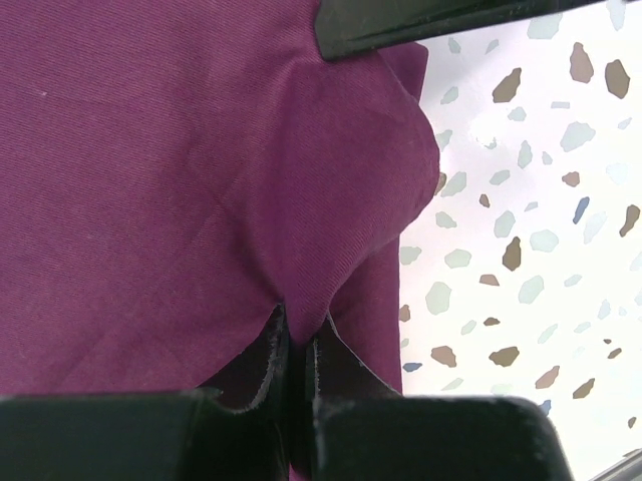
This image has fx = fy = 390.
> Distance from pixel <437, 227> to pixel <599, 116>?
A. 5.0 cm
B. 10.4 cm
B
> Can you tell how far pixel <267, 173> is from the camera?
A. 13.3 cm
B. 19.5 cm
A
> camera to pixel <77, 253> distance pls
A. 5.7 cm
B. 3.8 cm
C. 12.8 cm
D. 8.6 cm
C
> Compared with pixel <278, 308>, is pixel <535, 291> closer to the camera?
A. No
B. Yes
A
